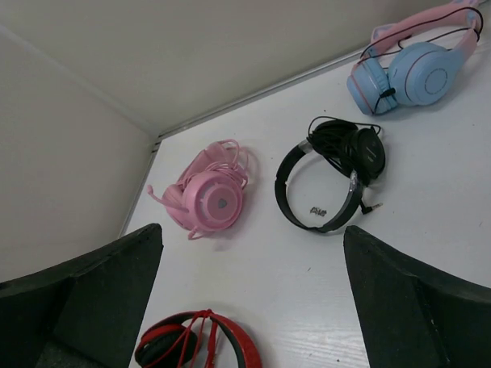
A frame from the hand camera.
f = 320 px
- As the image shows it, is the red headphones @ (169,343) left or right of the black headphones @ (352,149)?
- left
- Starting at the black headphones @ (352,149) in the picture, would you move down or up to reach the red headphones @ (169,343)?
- down
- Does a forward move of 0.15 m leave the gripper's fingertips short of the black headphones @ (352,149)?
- yes
